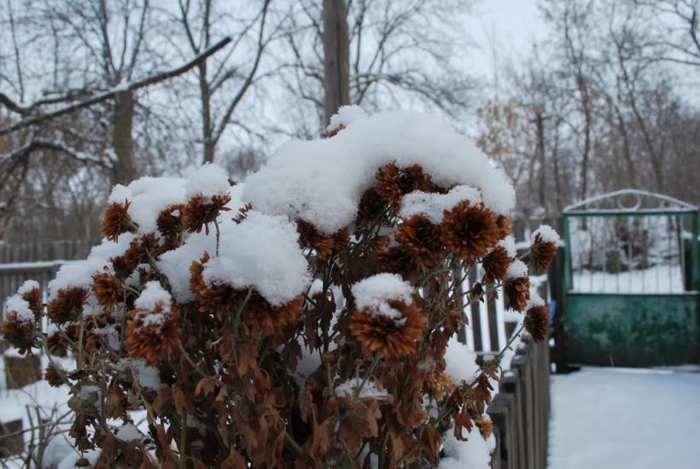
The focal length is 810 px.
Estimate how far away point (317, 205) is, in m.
0.626
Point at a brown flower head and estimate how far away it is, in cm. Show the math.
Pixel: (389, 329)
Opposite edges: (350, 332), (424, 326)
Span in pixels = √((424 - 350)² + (332 - 326)²) = 74 px
Actual span ≈ 4.9 cm
Depth = focal length · actual span / span in pixels = 810 · 4.9 / 74 = 53.6 cm
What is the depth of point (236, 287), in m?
0.567
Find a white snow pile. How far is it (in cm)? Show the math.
Pixel: (358, 159)
Opposite edges: (245, 188), (483, 154)
Span in pixels = √((483 - 245)² + (188 - 154)²) = 240 px
Actual span ≈ 19.5 cm
Depth = focal length · actual span / span in pixels = 810 · 19.5 / 240 = 65.8 cm
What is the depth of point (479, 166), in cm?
66.1
